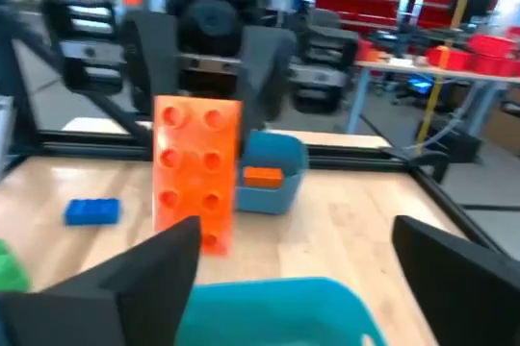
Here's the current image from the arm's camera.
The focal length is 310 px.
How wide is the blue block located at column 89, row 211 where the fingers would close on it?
3.6 cm

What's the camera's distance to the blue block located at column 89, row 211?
41.2 cm

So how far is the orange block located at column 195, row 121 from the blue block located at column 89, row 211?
36.5 cm

